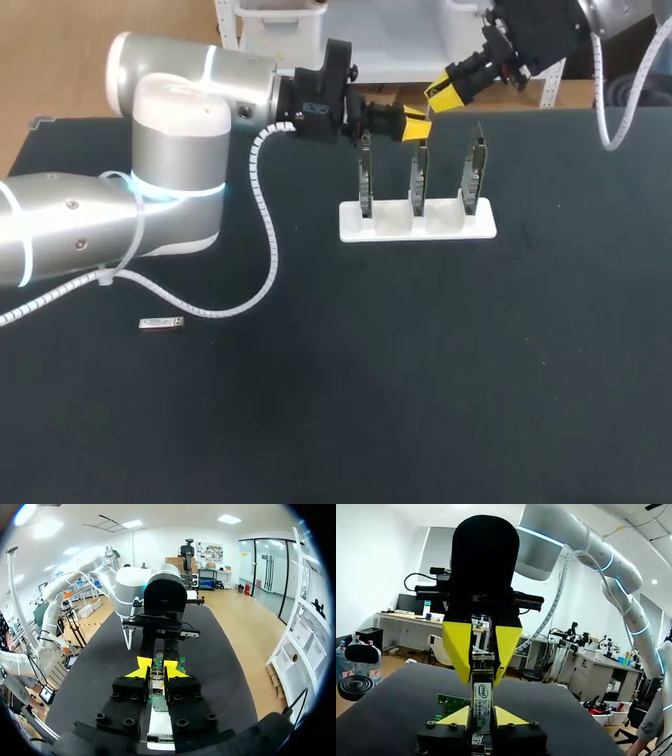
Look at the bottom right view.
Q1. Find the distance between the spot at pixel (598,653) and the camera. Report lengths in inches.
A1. That's 71.1 in.

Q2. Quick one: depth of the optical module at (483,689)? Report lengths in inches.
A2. Estimated at 4.2 in.

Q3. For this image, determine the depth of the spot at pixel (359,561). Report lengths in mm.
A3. The camera is 1516 mm from the spot at pixel (359,561).

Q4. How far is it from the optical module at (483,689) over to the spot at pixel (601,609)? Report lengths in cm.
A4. Looks like 368.9 cm.

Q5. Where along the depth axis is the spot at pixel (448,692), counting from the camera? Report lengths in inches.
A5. The depth is 17.8 in.

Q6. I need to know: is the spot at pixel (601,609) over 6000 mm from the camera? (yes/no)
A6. no

